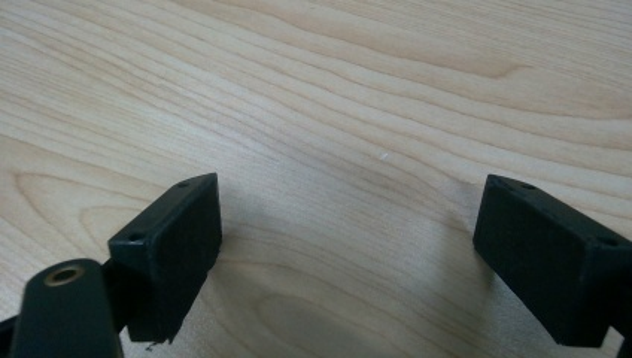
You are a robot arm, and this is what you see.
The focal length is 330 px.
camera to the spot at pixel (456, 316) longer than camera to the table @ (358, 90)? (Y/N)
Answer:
N.
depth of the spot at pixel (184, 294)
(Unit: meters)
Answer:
0.07 meters.
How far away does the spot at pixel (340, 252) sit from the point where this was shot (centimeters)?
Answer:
10 centimeters.
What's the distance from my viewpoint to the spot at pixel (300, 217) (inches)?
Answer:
4 inches.
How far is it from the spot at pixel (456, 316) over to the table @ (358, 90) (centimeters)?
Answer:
9 centimeters.
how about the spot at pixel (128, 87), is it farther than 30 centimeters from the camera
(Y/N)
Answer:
N.
